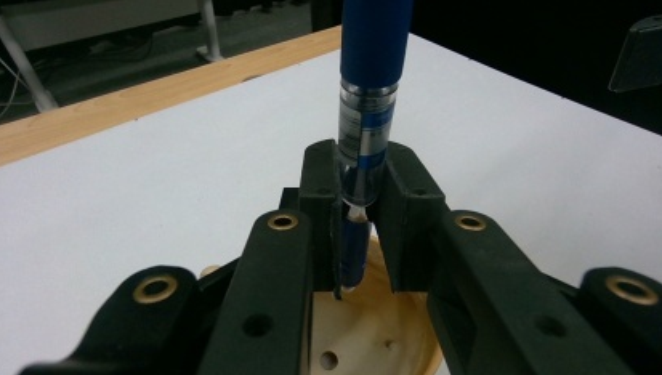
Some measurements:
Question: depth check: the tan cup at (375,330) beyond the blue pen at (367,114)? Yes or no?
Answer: Yes

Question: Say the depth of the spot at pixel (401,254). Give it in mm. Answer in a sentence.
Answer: The spot at pixel (401,254) lies at roughly 87 millimetres from the camera.

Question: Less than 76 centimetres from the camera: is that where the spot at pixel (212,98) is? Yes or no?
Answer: Yes

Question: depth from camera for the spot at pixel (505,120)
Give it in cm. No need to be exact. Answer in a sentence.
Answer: The spot at pixel (505,120) is at a depth of 37 centimetres.

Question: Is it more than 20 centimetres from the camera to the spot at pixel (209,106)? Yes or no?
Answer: Yes

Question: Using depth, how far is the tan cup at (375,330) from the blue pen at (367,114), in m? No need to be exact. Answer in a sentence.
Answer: In the real scene, the tan cup at (375,330) and the blue pen at (367,114) are separated by 0.15 metres, point to point.

